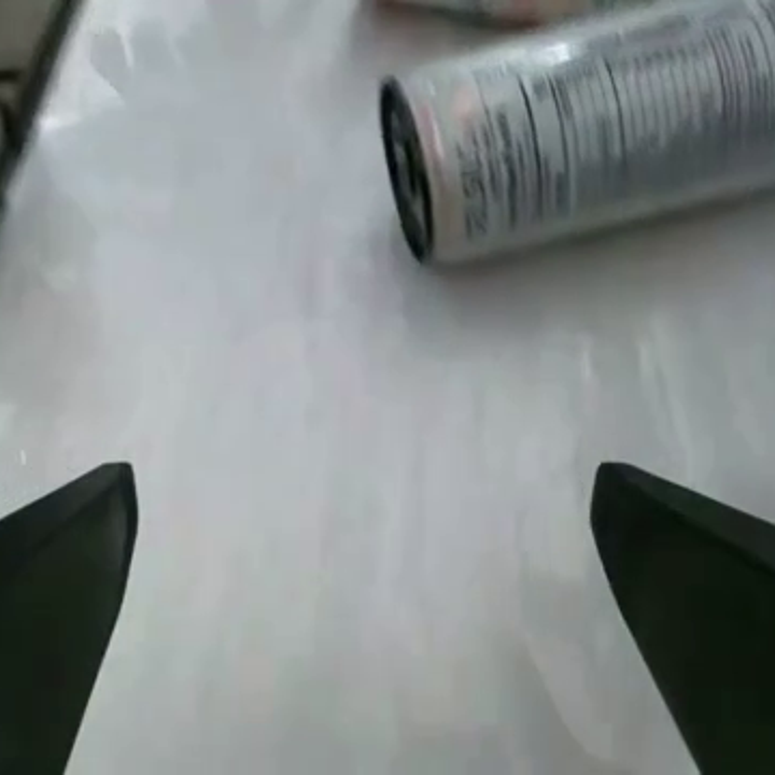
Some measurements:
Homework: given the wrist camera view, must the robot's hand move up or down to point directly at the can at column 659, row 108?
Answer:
Up
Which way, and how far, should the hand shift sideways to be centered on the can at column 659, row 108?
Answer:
Right by 3.1 inches
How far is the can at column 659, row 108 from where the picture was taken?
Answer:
6.8 inches
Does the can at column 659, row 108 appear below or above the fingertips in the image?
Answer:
Above
